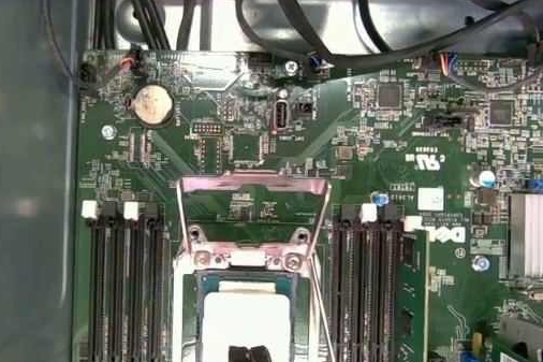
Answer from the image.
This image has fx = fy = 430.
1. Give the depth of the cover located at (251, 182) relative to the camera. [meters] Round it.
0.22 m
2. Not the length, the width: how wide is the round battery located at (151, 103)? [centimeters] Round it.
2 cm
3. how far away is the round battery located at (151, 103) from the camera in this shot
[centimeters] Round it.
22 cm
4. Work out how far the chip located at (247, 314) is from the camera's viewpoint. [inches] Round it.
8 in
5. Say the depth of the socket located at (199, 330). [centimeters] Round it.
22 cm
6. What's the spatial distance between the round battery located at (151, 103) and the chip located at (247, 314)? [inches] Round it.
5 in
